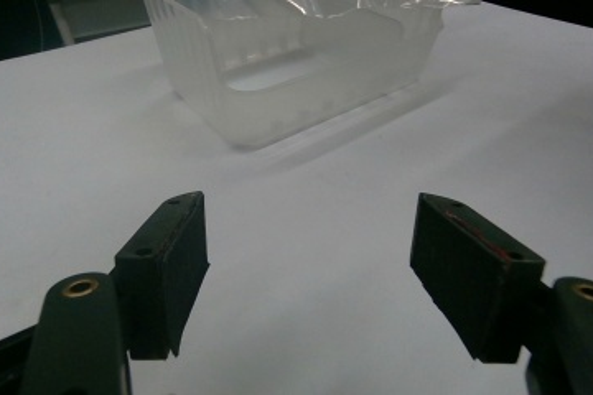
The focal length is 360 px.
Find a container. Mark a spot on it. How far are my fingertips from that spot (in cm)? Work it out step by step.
Where the fingertips would meet: at (305, 221), depth ≈ 11.4 cm
Container: at (275, 63), depth ≈ 36.6 cm
Forward = object depth − fingertip depth = 36.6 − 11.4 = 25.2 cm
Right of the fingertips ≈ -0.9 cm
Down from the fingertips ≈ -14.5 cm
Distance = √(forward² + right² + down²) = √(25.2² + (-0.9)² + (-14.5)²) = 29.1 cm
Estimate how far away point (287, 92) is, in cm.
24.4
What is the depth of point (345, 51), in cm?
34.7
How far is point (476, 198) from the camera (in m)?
0.235
